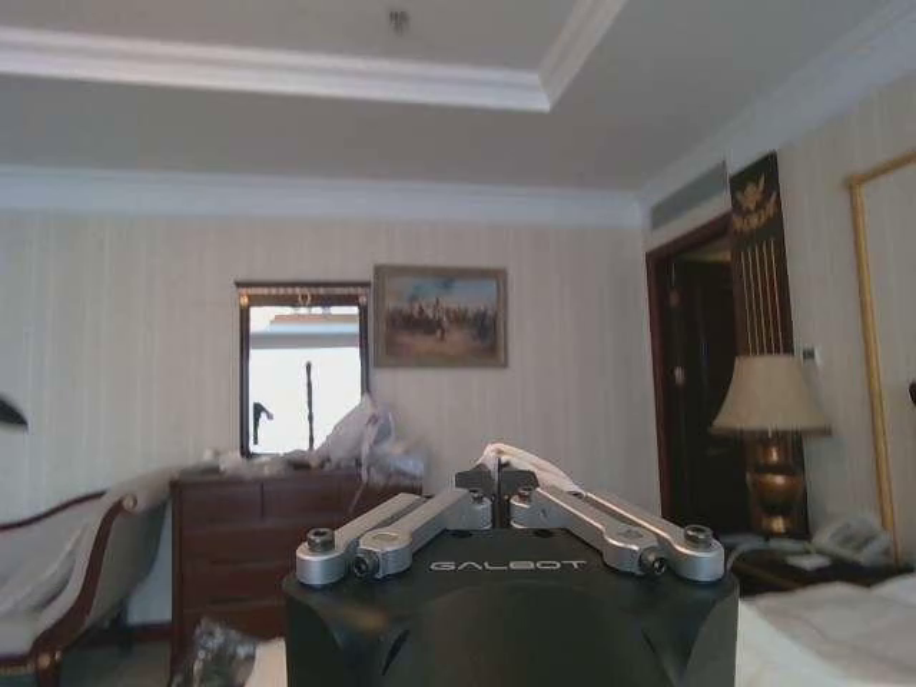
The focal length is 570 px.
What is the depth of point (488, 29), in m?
2.176
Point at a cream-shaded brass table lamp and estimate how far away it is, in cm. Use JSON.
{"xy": [772, 431], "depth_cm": 216.1}
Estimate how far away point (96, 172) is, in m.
2.992
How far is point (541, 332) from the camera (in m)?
3.482
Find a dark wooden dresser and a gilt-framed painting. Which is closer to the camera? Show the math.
Dark wooden dresser: pixel (274, 537), depth ≈ 260.9 cm
Gilt-framed painting: pixel (440, 317), depth ≈ 335.8 cm
Compare the depths: 260.9 < 335.8
Closer to the camera: dark wooden dresser
